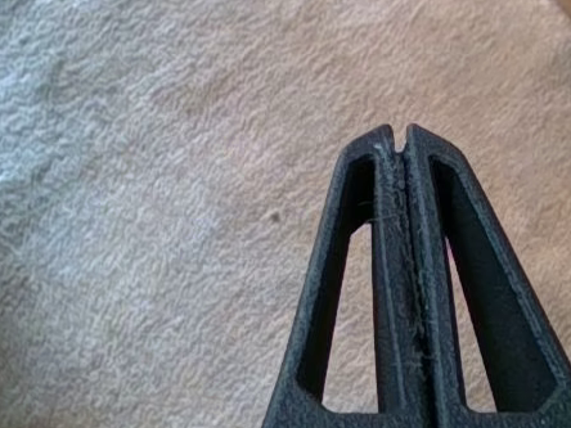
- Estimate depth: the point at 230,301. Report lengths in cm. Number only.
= 71.5
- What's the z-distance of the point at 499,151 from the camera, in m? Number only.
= 0.744
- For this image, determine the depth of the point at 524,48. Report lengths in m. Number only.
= 0.767
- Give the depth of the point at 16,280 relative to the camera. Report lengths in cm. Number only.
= 72.1
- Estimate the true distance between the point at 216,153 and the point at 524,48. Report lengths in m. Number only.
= 0.300
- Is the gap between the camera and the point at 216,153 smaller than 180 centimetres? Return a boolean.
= True
